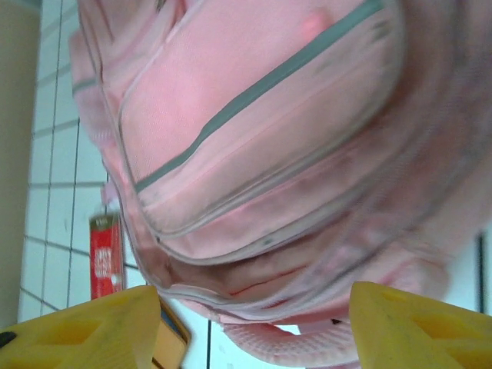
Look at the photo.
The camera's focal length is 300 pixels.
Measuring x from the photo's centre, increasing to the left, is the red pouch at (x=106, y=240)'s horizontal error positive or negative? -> positive
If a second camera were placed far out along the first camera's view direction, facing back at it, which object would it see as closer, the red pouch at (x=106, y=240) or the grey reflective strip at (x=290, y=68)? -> the red pouch
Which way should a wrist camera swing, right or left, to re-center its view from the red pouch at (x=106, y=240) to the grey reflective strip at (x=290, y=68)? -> right
